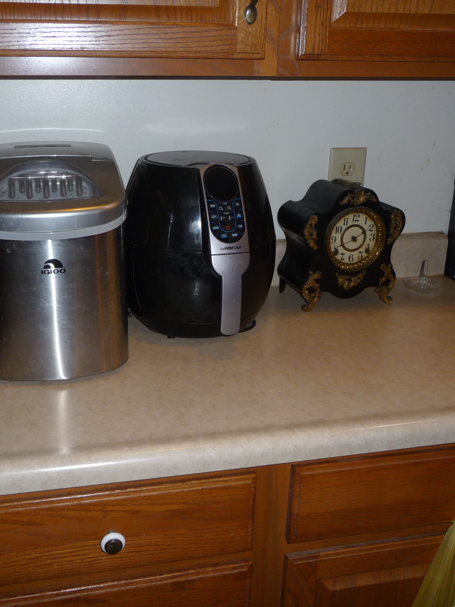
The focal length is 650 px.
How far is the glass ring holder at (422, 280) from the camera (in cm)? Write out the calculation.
Edge pixels: (422, 260), (438, 289)
Actual size ≈ 7.4 cm
Size in the image = √((438 − 422)² + (289 − 260)²) = 33 px
Depth = focal length × actual size ÷ size in the image = 650 × 7.4 ÷ 33 = 145.8 cm
